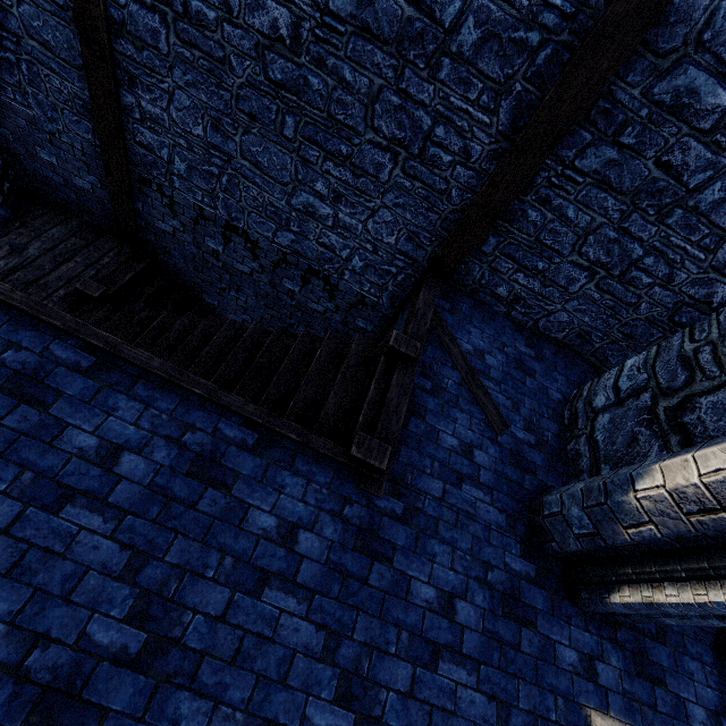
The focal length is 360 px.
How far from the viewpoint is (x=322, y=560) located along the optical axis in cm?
293

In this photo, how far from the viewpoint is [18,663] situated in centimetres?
207

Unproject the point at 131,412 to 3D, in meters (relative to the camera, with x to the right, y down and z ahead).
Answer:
(-1.90, 0.40, 2.97)

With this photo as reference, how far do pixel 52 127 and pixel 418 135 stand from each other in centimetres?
571

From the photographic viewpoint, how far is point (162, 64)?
4473mm

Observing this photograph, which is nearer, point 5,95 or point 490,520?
point 490,520

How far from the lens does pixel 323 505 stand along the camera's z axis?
3154 millimetres

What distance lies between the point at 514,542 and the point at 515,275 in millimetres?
3453

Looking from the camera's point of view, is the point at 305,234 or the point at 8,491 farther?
the point at 305,234

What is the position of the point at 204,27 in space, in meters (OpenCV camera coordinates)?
(-1.77, -3.75, 4.06)

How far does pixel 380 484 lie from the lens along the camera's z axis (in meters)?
3.38

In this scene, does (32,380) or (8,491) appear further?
(32,380)

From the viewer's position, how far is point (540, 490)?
413cm

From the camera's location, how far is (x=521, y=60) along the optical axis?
138 inches

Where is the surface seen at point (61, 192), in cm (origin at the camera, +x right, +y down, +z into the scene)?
(-545, -309, 657)

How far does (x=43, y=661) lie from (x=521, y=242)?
228 inches

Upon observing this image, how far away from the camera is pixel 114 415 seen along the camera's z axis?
2.91m

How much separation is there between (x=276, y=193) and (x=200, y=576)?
4.84 meters

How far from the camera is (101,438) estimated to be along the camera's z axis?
110 inches

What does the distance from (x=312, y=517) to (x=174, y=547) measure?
1038 mm

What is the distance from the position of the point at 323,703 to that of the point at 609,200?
5.44m

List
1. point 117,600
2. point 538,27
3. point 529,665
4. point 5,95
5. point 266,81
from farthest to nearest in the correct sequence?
point 5,95 → point 266,81 → point 538,27 → point 529,665 → point 117,600

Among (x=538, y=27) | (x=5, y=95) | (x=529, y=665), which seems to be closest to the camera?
(x=529, y=665)
